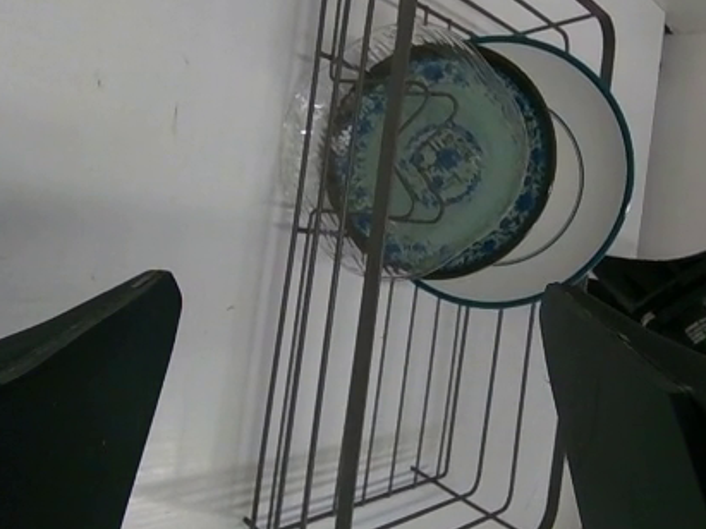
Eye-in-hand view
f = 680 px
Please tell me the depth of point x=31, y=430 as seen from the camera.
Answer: 9.5 cm
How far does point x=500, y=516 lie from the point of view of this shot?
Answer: 69.4 cm
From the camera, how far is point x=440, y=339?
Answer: 57.9 cm
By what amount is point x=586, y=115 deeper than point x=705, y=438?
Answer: 35.2 cm
